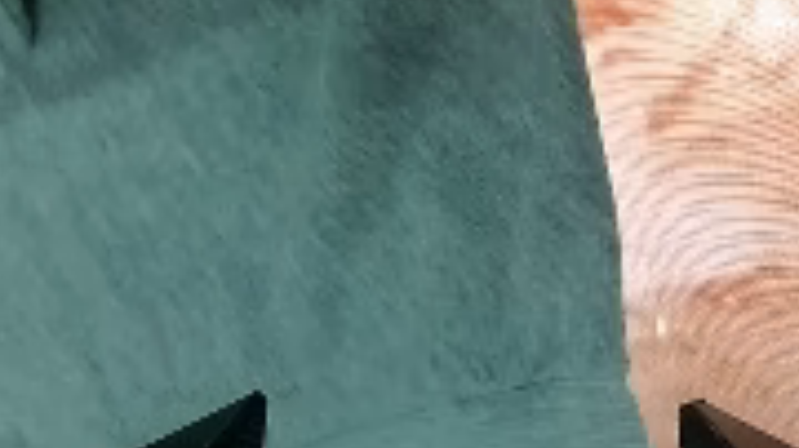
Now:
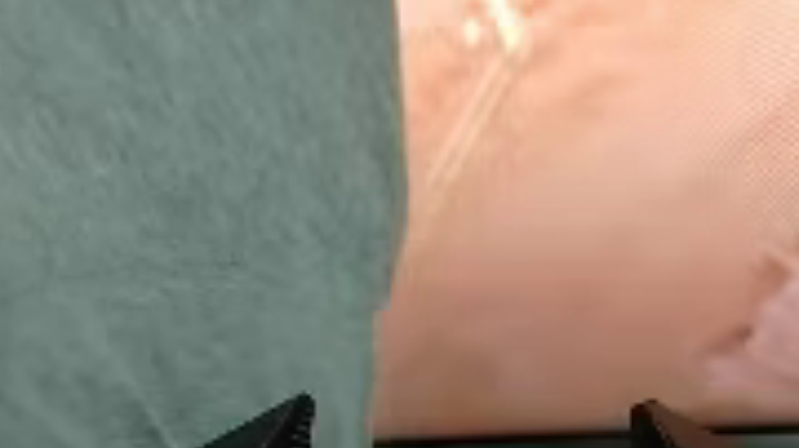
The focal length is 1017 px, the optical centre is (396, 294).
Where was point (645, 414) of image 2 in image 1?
on the gripper
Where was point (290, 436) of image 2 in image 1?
on the gripper
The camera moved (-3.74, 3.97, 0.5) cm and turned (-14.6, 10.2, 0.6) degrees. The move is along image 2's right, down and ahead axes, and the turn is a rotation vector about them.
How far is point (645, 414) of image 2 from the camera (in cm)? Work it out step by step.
In image 1: it moves with the camera, so can't triangulate
Estimated depth ≈ 15.8 cm
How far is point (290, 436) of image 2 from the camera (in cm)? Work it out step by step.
In image 1: it moves with the camera, so can't triangulate
Estimated depth ≈ 15.0 cm
